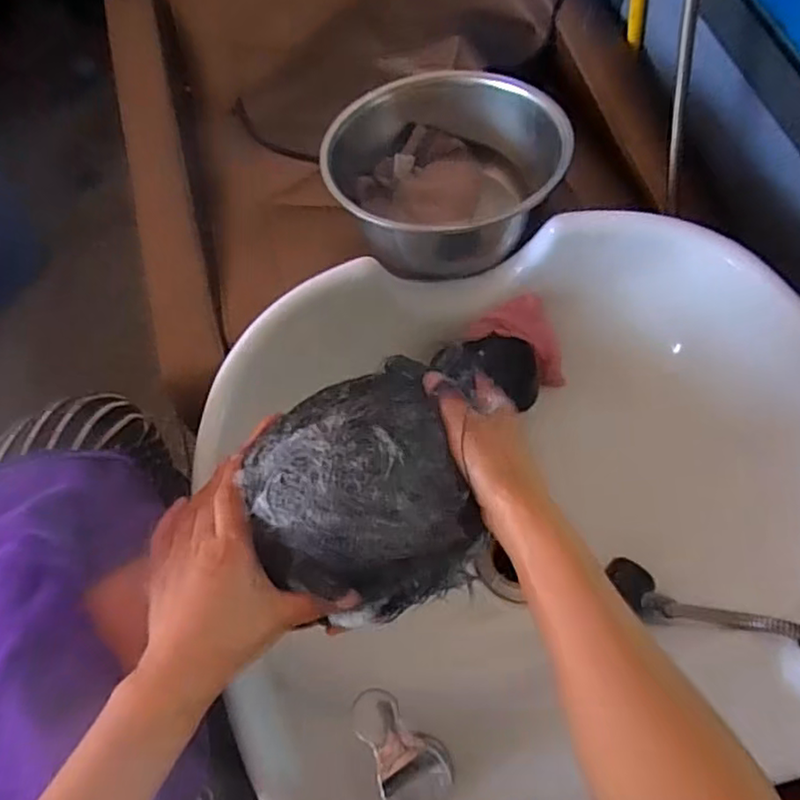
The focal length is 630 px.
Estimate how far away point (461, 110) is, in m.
0.649
